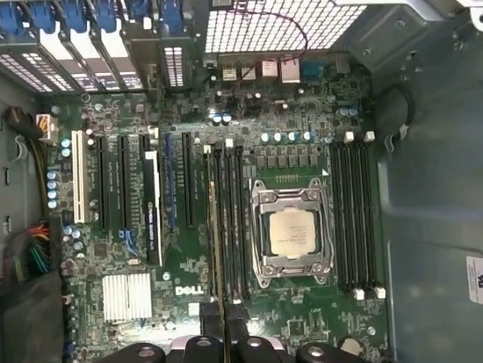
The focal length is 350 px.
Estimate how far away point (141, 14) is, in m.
0.226
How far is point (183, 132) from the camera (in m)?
0.339
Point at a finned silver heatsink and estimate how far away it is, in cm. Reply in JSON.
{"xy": [126, 293], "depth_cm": 32.0}
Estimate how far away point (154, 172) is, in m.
0.266
